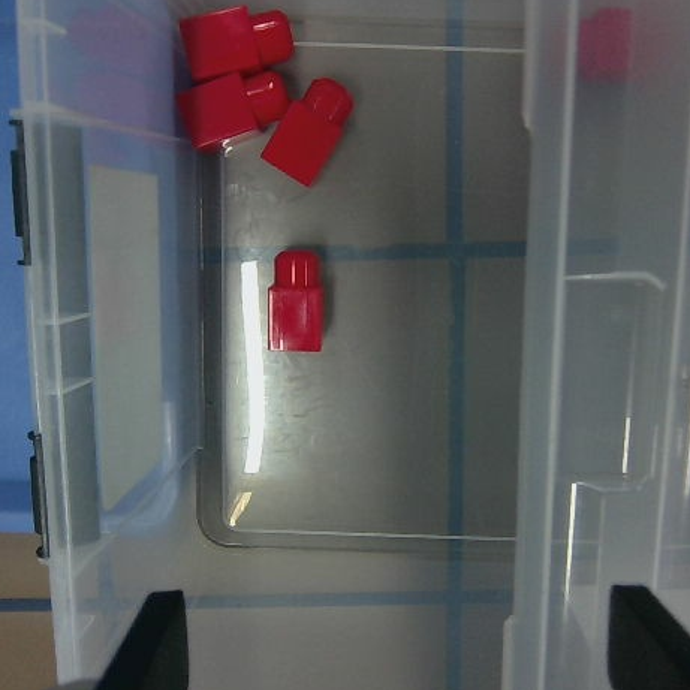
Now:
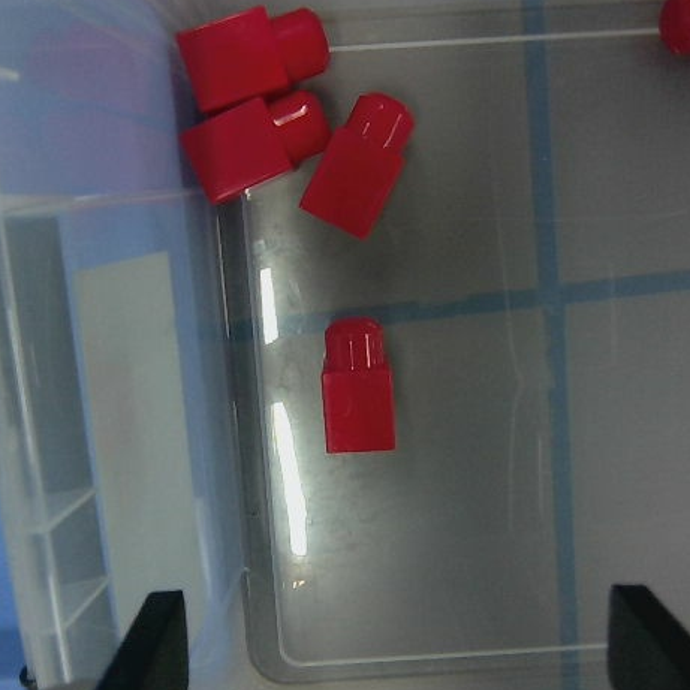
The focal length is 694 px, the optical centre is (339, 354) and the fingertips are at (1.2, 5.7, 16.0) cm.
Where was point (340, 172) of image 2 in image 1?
[294, 135]
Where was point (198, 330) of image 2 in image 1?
[177, 247]
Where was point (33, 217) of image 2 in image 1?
[68, 124]
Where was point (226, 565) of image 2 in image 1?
[184, 440]
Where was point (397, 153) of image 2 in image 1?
[339, 126]
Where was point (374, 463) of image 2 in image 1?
[307, 370]
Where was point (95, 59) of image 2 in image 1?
[117, 30]
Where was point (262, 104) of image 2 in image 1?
[239, 78]
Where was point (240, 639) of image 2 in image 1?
[191, 505]
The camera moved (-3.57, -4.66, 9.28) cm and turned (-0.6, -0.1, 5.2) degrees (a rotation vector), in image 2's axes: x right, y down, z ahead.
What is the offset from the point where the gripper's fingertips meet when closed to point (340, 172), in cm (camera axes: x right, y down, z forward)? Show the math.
In image 1: (294, 135)
Lens distortion: small
Without the rotation = (294, 135) rotated by (0.6, 0.1, -5.2) degrees = (275, 132)
Shift in x = 275 - 340 = -65 px
Pixels from centre = 275 - 339 = -64 px
Depth = (focal length * move right - pixels from centre * move ahead) / shift = (694 * (-3.57) - (-64) * 9.28) / (-65) = (-2477.58 - (-593.92)) / (-65) = -1883.66 / (-65) = 29.0 cm
Right of the camera = (x - centre x) * depth / focal length = (340 - 339) * 29.0 / 694 = 0.0 cm
Down from the camera = (y - centre y) * depth / focal length = (172 - 354) * 29.0 / 694 = -7.6 cm
Offset = (right, down, depth) - fingertips = (0.0, -7.6, 29.0) - (1.2, 5.7, 16.0) = (-1.2, -13.3, 13.0) cm
Between the fingers? no
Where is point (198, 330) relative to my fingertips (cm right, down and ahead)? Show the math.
In image 1: (177, 247)
Lens distortion: small
Without the rotation = (177, 247) rotated by (0.6, 0.1, -5.2) degrees = (169, 255)
Shift in y = 255 - 330 = -75 px
Pixels from centre = 255 - 354 = -99 px
Depth = (focal length * move down - pixels from centre * move ahead) / shift = (694 * (-4.66) - (-99) * 9.28) / (-75) = (-3234.04 - (-918.72)) / (-75) = -2315.32 / (-75) = 30.9 cm
Right of the camera = (x - centre x) * depth / focal length = (198 - 339) * 30.9 / 694 = -6.3 cm
Down from the camera = (y - centre y) * depth / focal length = (330 - 354) * 30.9 / 694 = -1.1 cm
Offset = (right, down, depth) - fingertips = (-6.3, -1.1, 30.9) - (1.2, 5.7, 16.0) = (-7.5, -6.8, 14.9) cm
Between the fingers? no
